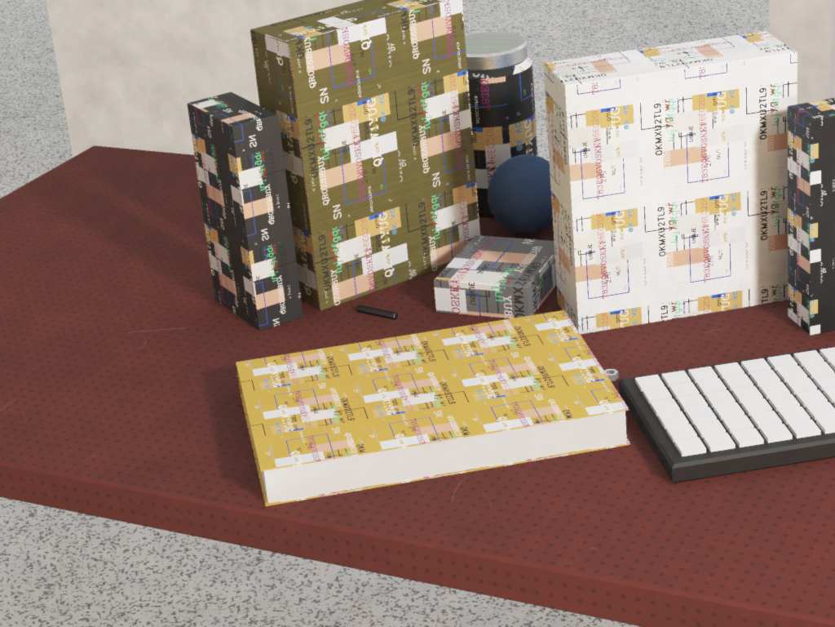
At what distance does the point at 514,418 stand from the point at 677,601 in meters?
0.199

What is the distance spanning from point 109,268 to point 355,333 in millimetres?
278

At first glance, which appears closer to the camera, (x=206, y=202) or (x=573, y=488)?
(x=573, y=488)

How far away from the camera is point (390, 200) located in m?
1.473

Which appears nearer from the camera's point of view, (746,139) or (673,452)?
(673,452)

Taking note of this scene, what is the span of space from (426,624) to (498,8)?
109.53 inches

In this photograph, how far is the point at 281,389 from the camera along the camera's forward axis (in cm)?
128.5

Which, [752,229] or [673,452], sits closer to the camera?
[673,452]

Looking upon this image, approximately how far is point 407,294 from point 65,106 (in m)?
1.876

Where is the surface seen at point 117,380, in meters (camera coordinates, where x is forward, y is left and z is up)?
(1.384, 0.225, -0.050)

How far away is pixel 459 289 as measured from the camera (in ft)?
4.687

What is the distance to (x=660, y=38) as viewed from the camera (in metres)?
4.400

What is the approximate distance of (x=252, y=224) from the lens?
55.39 inches

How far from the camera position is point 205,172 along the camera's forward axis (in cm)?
144.5

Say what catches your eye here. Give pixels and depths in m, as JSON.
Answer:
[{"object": "box", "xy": [497, 277], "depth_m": 1.426}]

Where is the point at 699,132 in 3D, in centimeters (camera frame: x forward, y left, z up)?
(134.0, -20.4, 13.1)

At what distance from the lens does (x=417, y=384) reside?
127.4 cm

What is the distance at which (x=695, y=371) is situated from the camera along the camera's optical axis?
1.277 m
